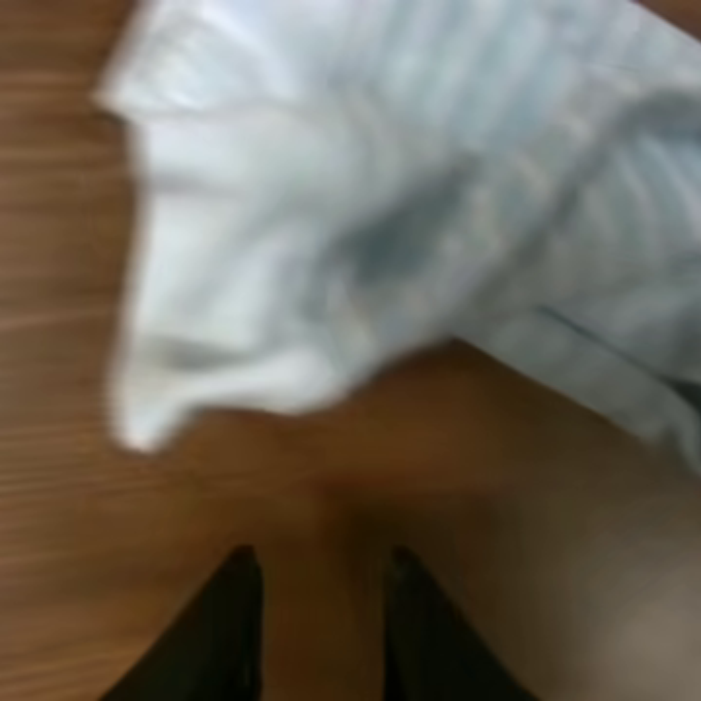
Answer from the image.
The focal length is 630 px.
Input: Do you need to move left to be aligned with the pale striped garment located at (532,182)? Yes or no?
Output: No
Input: How much approach distance remains between the fingertips and the pale striped garment located at (532,182)? Answer in a sentence.
Output: Counting only the direction the gripper points, the pale striped garment located at (532,182) is ahead of the jaw tips by 6.2 centimeters.
